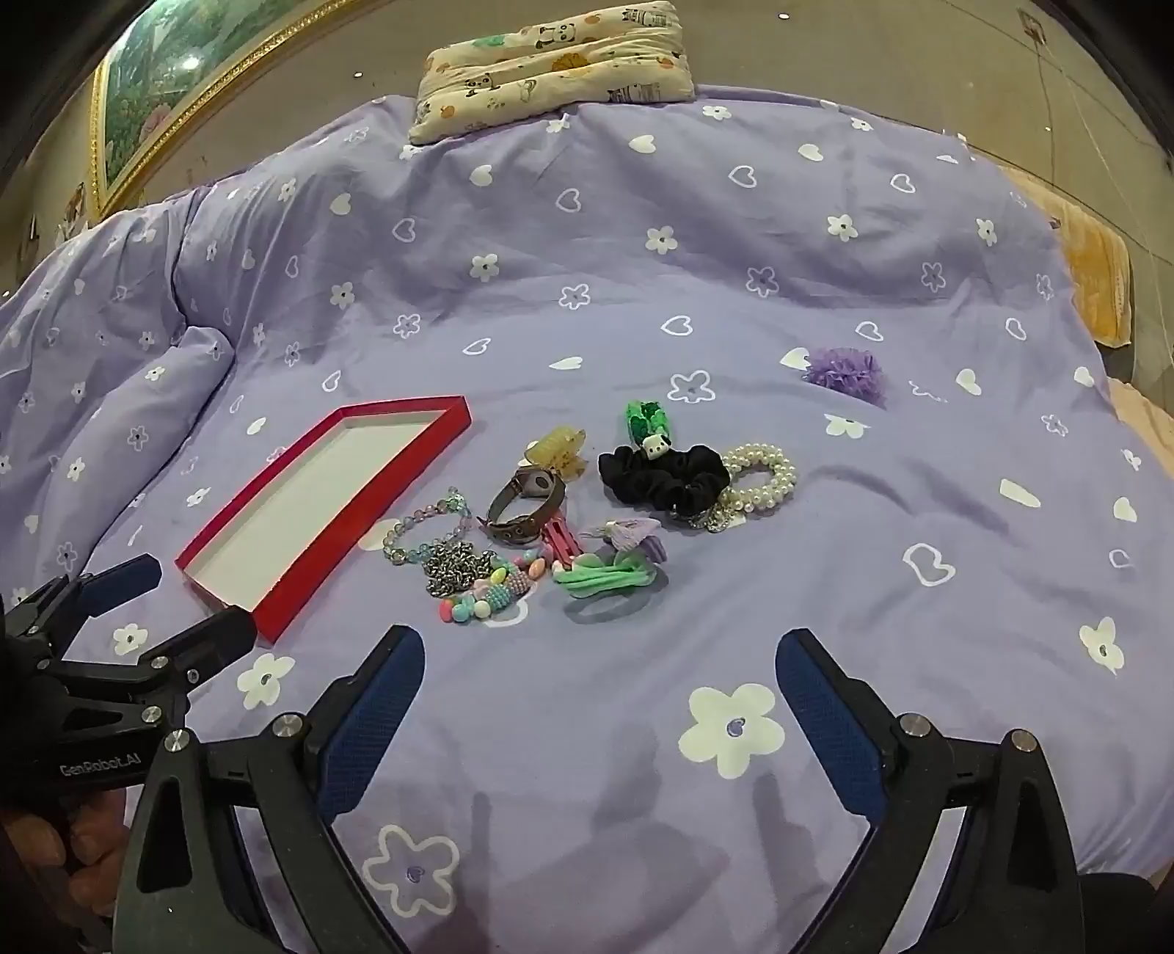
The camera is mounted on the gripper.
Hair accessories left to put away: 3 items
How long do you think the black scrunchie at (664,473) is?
Tip to tip, the black scrunchie at (664,473) measures about 82 millimetres.
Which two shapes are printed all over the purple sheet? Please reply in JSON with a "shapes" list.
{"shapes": ["flowers", "hearts"]}
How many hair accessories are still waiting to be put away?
There are 3 items left to put away.
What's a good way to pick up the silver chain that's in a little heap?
Lift it gently, avoiding tangles.
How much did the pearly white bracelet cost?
Can't tell from the photo.
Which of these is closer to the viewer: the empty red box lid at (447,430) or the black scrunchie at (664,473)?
Of the empty red box lid at (447,430) and the black scrunchie at (664,473), the lower depth value goes to the black scrunchie.
